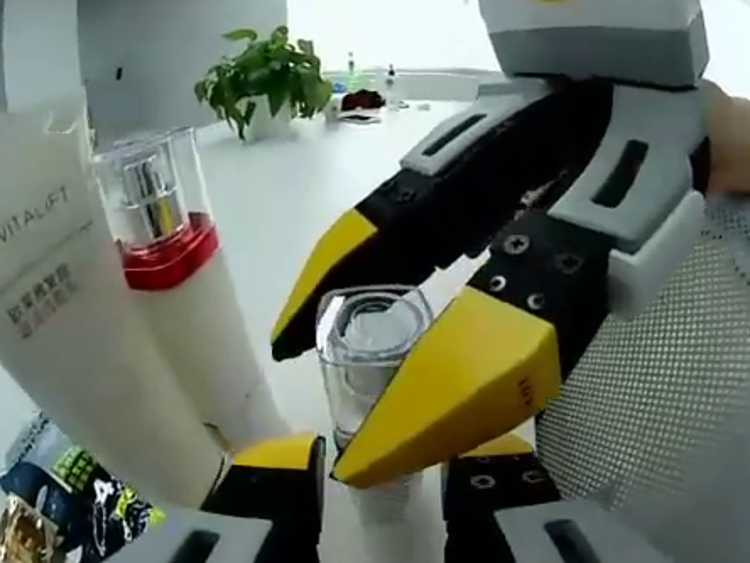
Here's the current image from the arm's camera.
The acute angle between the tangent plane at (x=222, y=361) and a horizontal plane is 90 degrees.
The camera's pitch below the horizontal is 34 degrees.
